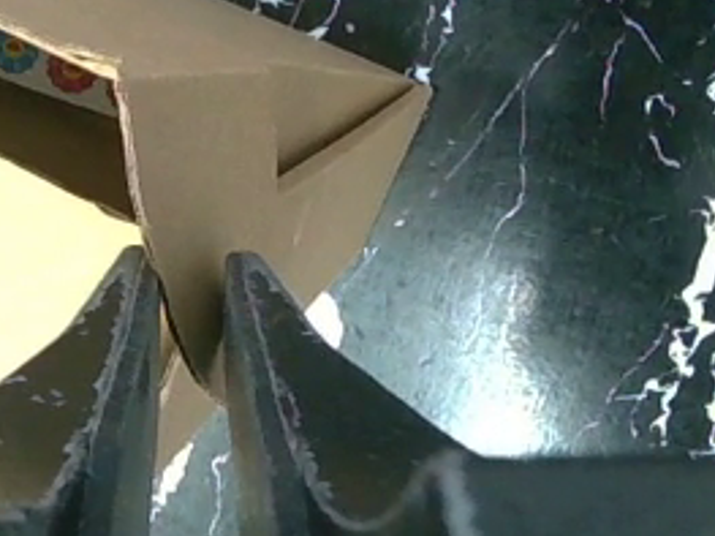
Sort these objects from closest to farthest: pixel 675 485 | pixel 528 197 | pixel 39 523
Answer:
pixel 675 485, pixel 39 523, pixel 528 197

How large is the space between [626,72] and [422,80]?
62 millimetres

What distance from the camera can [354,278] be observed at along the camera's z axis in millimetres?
364

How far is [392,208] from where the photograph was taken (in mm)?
357

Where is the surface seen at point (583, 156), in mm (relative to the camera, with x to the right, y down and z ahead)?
(69, -36, 344)

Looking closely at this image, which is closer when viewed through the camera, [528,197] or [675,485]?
[675,485]

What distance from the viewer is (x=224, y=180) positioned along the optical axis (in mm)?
156

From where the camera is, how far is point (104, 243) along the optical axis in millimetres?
171

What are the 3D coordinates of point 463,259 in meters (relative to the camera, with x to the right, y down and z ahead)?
(0.033, -0.004, 0.356)

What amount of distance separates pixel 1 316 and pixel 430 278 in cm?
19.6

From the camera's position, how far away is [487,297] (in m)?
0.357

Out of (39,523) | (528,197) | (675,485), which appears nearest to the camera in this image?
(675,485)

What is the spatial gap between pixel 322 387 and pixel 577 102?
10.37 inches

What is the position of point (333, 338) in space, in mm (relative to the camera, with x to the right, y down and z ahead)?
(-9, 23, 370)

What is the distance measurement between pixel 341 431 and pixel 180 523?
0.323m

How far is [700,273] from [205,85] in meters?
0.234

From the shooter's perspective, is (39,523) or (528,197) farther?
(528,197)

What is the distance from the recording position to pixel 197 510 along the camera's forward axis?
0.390 metres

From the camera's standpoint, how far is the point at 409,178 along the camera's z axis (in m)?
0.355

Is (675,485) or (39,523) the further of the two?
(39,523)

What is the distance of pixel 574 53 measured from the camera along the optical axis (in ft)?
1.112

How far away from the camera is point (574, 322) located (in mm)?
353

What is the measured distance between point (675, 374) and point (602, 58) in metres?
0.099
